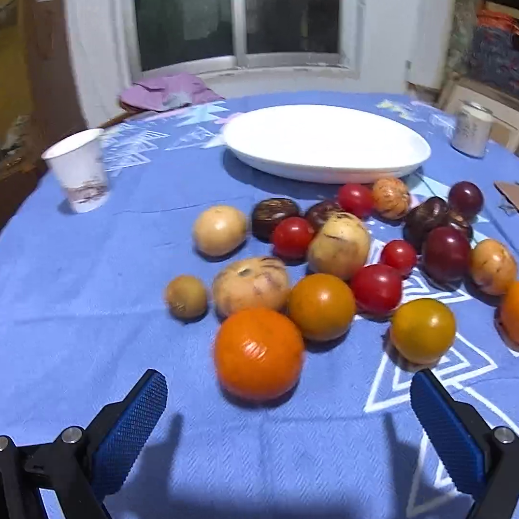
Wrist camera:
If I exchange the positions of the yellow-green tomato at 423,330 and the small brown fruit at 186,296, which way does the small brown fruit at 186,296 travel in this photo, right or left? right
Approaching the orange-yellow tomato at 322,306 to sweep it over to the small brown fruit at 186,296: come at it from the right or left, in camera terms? right
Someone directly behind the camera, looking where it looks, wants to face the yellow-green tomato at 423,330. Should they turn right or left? right
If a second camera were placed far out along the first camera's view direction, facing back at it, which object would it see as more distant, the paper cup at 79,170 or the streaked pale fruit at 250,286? the streaked pale fruit
